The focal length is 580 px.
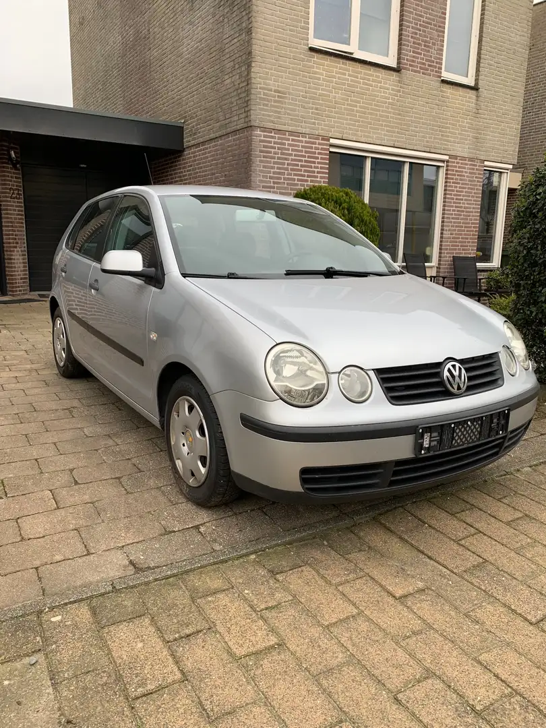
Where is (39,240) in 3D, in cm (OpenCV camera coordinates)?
(-490, -258, 1221)

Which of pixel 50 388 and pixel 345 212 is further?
pixel 345 212

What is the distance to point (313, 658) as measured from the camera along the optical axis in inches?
78.6

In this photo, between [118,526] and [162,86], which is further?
[162,86]

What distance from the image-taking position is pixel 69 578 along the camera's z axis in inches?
95.3

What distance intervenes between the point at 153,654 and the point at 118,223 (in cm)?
288

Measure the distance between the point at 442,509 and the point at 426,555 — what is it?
1.61 feet

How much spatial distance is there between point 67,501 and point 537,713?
2325 mm

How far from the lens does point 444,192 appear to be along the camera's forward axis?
1111cm

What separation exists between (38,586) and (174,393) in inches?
42.9

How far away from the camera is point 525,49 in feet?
38.1

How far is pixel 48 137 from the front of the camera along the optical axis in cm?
980

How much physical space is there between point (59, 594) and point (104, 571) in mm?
209

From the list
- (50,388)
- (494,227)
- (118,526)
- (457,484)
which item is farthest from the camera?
(494,227)

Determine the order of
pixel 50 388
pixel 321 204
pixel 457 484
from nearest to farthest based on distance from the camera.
1. pixel 457 484
2. pixel 50 388
3. pixel 321 204

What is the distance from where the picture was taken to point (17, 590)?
7.64 feet

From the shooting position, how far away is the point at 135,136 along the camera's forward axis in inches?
398

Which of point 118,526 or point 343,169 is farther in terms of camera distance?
point 343,169

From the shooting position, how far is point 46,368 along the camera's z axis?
5.95 meters

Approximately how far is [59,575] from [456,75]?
11438 mm

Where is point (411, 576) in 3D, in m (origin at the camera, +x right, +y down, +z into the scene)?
(0.59, 0.91, 2.48)

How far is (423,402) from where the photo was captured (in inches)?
99.1

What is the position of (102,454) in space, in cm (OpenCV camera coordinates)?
(-109, 58, 372)
